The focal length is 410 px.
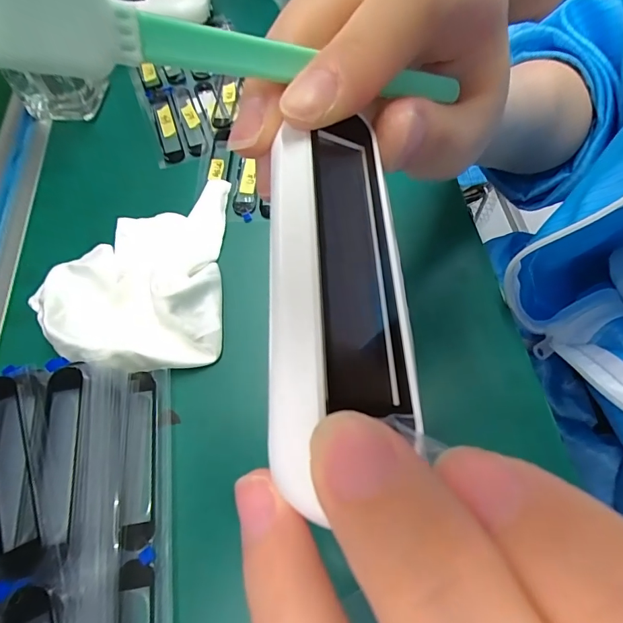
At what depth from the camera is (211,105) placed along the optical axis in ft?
1.06

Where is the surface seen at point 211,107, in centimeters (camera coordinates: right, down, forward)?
(-7.9, -16.1, 32.3)

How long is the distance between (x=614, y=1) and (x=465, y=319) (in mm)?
208

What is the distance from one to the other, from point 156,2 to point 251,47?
1.169ft

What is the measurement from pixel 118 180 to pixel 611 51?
33.2 centimetres

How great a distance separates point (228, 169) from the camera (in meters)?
0.29

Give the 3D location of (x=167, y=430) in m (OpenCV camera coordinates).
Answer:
(-0.075, 0.062, 0.213)

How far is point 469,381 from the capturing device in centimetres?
25.1

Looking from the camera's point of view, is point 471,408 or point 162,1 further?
point 162,1

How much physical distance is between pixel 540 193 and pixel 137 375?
0.30 metres

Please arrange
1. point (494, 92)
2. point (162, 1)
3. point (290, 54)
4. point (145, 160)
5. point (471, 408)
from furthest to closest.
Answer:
point (162, 1), point (145, 160), point (471, 408), point (494, 92), point (290, 54)

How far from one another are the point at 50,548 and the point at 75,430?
0.145 ft

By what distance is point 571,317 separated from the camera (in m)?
0.25

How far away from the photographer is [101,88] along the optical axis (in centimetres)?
34.7

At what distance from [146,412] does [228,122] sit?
0.733 feet

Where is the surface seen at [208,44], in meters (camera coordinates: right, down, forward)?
(-0.019, -0.050, 0.077)

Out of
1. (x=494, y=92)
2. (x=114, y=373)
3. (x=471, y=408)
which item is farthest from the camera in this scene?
(x=471, y=408)

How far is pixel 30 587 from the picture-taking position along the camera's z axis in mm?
143

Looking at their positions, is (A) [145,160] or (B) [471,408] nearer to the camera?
(B) [471,408]

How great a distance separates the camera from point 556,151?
0.27 meters

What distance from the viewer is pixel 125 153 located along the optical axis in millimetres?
305

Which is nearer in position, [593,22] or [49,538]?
[49,538]

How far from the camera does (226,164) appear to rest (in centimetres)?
29.4
